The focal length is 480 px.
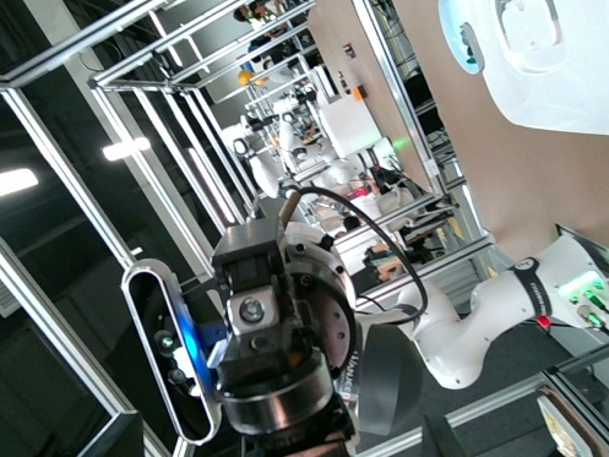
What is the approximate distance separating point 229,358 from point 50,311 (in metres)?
1.12

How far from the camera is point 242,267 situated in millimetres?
185

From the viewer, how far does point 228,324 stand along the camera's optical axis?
177mm

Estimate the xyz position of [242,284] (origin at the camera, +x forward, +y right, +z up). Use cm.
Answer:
(18.1, -2.4, -2.2)

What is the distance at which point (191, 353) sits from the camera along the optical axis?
29.4cm

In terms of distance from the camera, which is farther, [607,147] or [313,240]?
[607,147]

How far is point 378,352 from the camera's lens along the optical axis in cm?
40.3

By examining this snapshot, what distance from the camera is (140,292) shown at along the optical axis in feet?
0.97

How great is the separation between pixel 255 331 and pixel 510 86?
54.1 centimetres

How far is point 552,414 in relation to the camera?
5.735 ft

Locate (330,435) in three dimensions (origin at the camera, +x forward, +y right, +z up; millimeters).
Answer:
(146, 8, -65)

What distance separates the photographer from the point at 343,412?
156mm

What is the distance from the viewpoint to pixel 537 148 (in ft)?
3.24

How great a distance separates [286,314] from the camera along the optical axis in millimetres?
178

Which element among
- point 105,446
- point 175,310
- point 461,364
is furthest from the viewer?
point 461,364

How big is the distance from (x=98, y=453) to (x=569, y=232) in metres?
1.11

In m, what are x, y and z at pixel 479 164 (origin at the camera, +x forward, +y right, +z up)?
(1.445, 0.536, 0.194)

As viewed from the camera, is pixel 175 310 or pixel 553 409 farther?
pixel 553 409

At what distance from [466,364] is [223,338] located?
765 mm

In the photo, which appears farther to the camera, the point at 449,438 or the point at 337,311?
the point at 337,311

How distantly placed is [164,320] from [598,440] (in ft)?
5.83

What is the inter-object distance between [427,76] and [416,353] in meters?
1.32

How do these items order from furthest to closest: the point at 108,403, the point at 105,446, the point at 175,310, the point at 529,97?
the point at 108,403 > the point at 529,97 > the point at 175,310 > the point at 105,446
